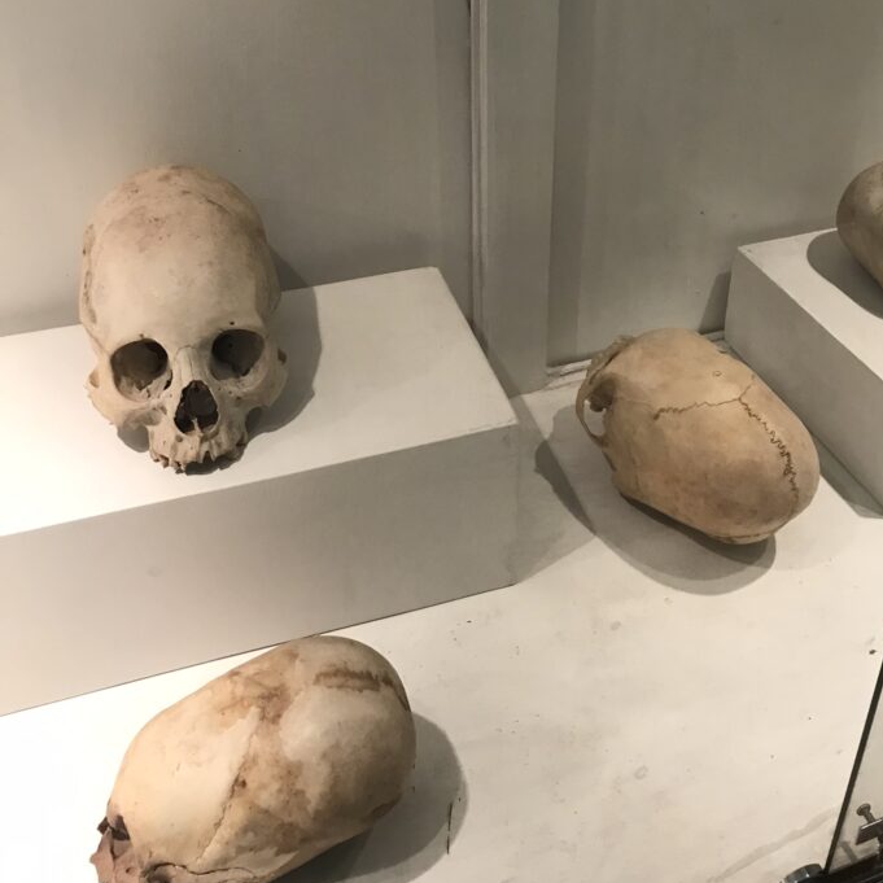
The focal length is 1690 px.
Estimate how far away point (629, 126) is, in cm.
129.3
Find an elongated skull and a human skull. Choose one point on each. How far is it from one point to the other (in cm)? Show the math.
Elongated skull: at (257, 773), depth ≈ 91.6 cm
Human skull: at (180, 313), depth ≈ 102.1 cm
Offset across the image ≈ 25.4 cm
Depth offset = 102.1 - 91.6 = 10.5 cm
Distance = sqrt(offset across the image^2 + depth offset^2) = sqrt(25.4^2 + 10.5^2) = 27.5 cm
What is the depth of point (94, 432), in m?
1.085
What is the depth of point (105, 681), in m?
1.103
